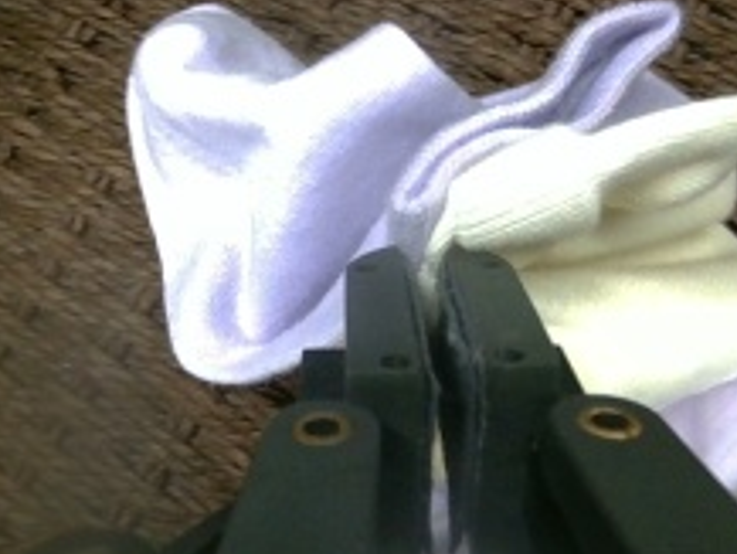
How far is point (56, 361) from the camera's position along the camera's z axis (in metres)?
0.175

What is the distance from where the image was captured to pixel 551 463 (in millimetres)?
71

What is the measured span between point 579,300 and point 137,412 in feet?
0.345

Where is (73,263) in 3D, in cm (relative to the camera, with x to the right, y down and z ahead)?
(-7.1, -0.3, 17.7)

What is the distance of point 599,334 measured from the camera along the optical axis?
11.8cm

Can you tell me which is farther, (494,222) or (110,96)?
(110,96)

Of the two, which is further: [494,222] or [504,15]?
[504,15]

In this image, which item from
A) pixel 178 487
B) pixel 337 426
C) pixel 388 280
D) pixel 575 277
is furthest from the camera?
pixel 178 487

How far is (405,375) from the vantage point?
7.8 cm

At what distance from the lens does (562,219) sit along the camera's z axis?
0.111m

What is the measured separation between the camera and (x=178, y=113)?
0.144 meters

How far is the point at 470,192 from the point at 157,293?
9.2 centimetres

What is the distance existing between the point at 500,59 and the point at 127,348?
0.361ft

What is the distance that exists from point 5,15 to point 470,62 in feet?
0.392

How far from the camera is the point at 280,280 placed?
0.135m

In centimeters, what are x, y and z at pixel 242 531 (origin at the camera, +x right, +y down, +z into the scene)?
(-1.0, 2.0, 5.8)

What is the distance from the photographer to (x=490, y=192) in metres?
0.110
